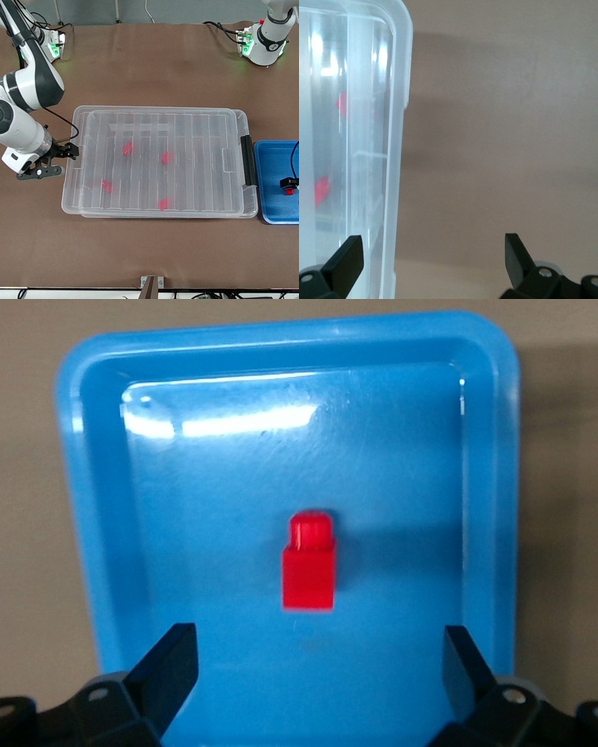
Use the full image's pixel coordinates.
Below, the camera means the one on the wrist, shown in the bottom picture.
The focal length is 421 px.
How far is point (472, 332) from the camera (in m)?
0.226
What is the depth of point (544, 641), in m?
0.285
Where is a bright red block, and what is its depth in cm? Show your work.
Location: (309, 563)
Edge pixels: (308, 511), (308, 611)
Size in the image = 611 − 511 = 100 px
Physical size ≈ 6.0 cm
Depth = focal length × physical size ÷ size in the image = 421 × 6.0 ÷ 100 = 25.3 cm
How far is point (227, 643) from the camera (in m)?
0.295
